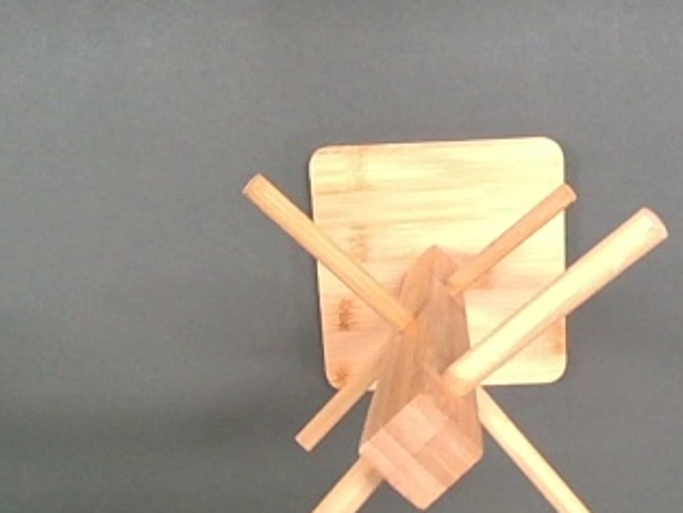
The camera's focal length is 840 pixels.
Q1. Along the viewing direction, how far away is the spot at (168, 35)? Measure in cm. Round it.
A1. The camera is 56 cm from the spot at (168, 35).

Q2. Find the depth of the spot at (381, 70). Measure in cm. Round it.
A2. It's roughly 55 cm from the lens.

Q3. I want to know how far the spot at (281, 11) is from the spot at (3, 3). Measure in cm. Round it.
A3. They're about 18 cm apart.

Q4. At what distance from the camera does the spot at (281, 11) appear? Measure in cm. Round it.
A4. The depth is 55 cm.

